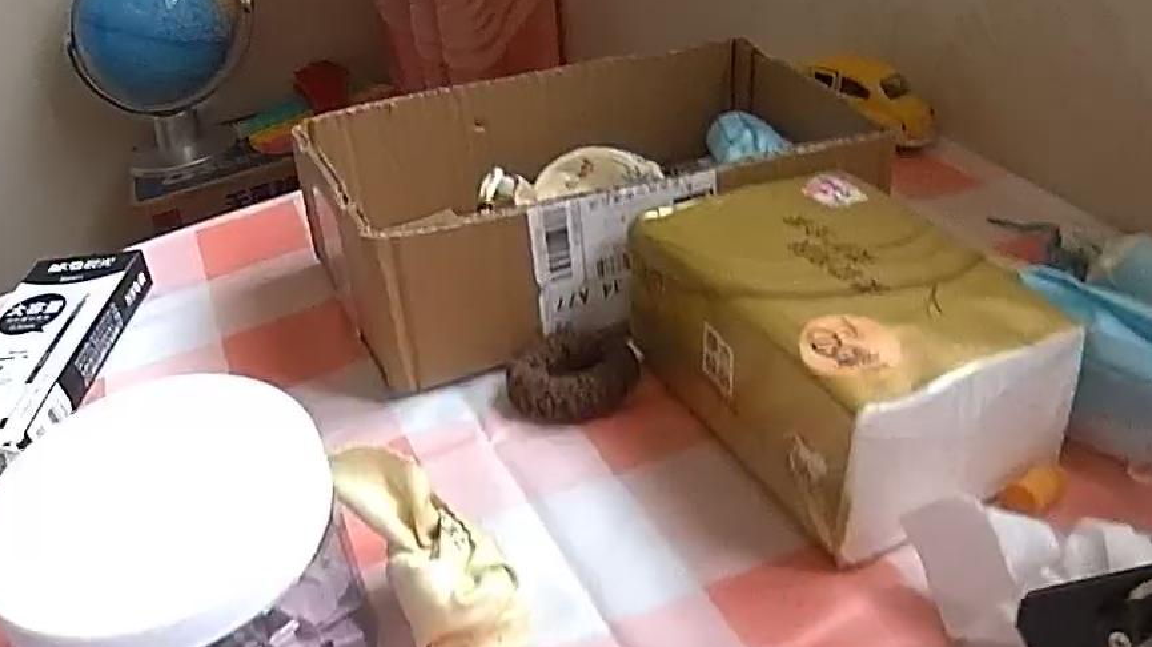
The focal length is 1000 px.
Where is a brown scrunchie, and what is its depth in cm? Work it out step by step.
Location: (576, 378)
Endpoints: (506, 396), (639, 358)
Size in the image = sqrt((639 - 506)^2 + (396 - 358)^2) = 138 px
True size: about 5.1 cm
Distance from the camera = focal length * true size / size in the image = 1000 * 5.1 / 138 = 37.0 cm
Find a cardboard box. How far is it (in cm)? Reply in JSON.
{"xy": [436, 292], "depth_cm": 34.6}
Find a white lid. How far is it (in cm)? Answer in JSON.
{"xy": [156, 518], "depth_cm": 23.0}
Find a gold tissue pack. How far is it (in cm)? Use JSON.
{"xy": [849, 358], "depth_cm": 26.8}
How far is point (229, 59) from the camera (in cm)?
105.6
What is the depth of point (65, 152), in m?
1.162
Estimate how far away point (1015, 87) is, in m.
0.481
